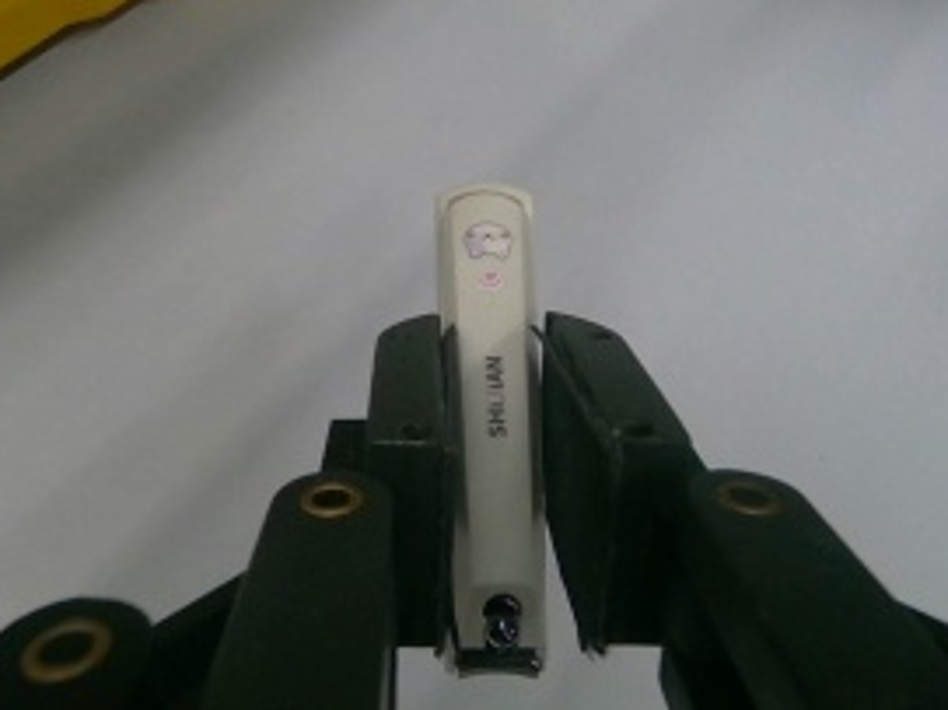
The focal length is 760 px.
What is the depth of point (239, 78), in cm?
21.5
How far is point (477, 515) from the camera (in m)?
0.087
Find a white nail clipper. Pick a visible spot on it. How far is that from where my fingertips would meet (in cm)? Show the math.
Where the fingertips would meet: at (477, 386), depth ≈ 11.4 cm
White nail clipper: at (498, 641), depth ≈ 8.3 cm
Forward = object depth - fingertip depth = 8.3 - 11.4 = -3.1 cm
Right of the fingertips ≈ 0.0 cm
Down from the fingertips ≈ 2.6 cm
Straight-line distance = sqrt(forward^2 + right^2 + down^2) = sqrt((-3.1)^2 + 0.0^2 + 2.6^2) = 4.0 cm
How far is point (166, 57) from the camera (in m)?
0.217
